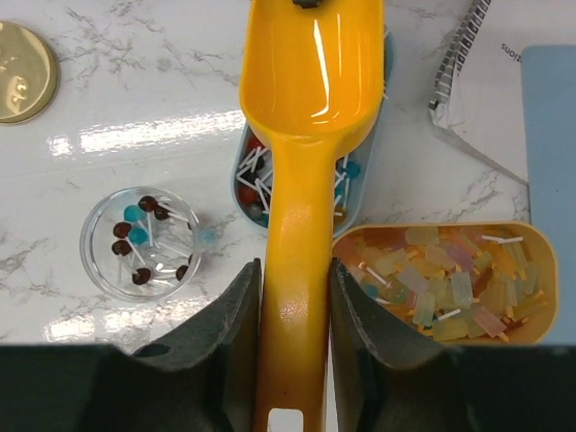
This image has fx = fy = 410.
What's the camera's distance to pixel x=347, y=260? 13.3 in
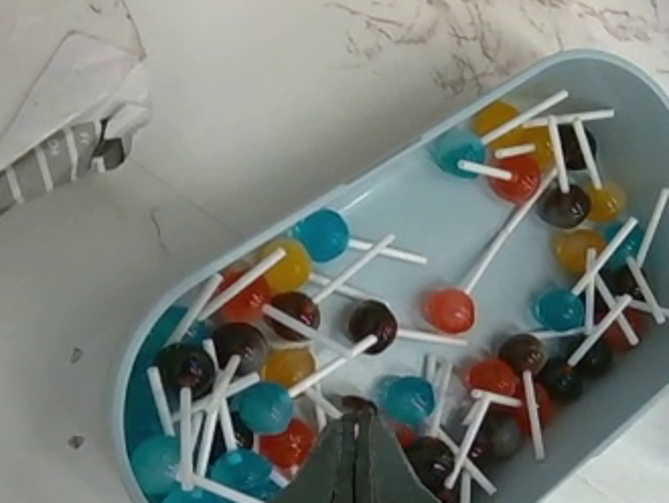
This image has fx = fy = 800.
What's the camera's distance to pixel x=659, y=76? 11.7 in
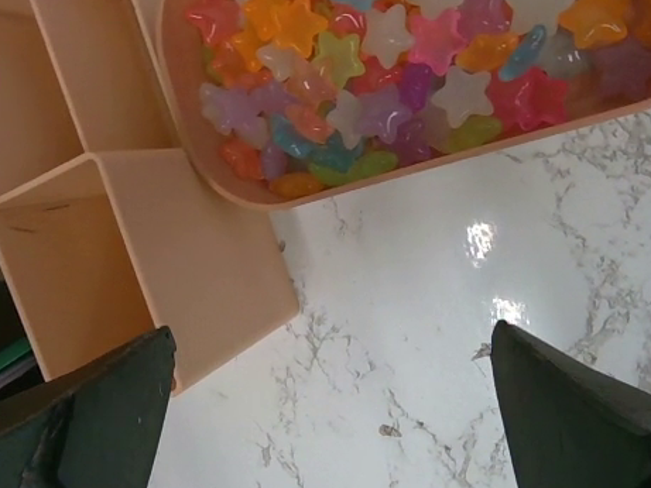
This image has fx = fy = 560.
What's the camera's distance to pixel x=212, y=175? 8.6 in
